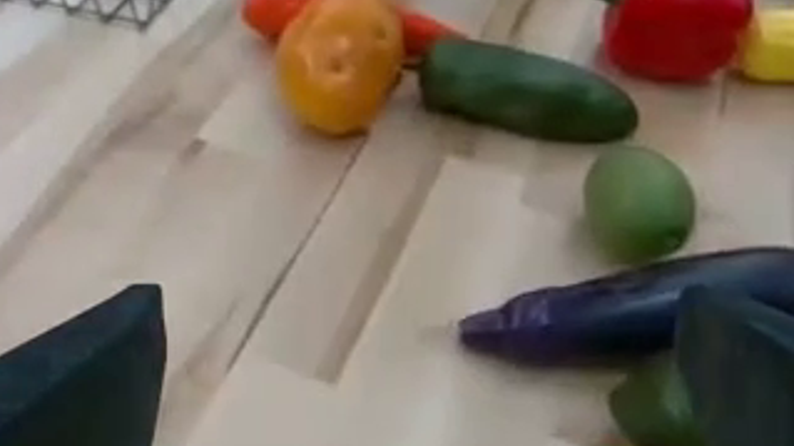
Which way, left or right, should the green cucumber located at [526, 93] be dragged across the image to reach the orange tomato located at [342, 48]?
left

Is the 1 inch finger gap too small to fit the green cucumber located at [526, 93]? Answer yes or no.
yes

